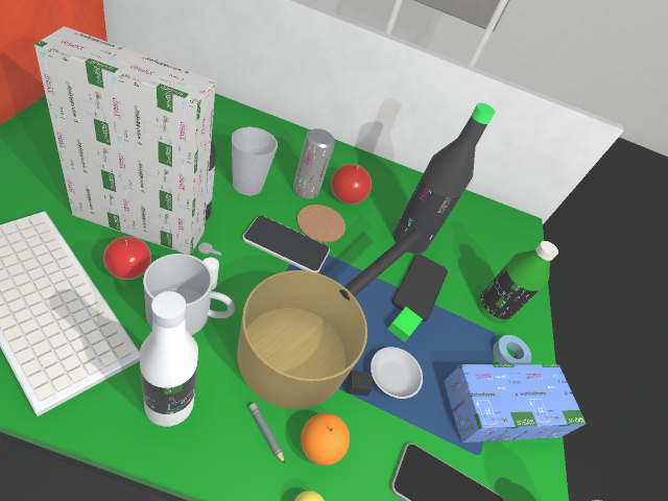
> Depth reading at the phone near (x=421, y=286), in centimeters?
The phone near (x=421, y=286) sits about 83.2 cm away.
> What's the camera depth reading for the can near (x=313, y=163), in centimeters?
Roughly 84.4 cm.
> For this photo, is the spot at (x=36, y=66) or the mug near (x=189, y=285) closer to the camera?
the mug near (x=189, y=285)
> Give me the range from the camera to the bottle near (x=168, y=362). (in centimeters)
That's 47.0 cm.
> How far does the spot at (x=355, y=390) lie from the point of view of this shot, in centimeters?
The depth is 66.4 cm.
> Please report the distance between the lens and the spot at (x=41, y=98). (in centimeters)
Depth: 90.3 cm.
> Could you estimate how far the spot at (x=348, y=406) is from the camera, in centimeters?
Maybe 65.9 cm.
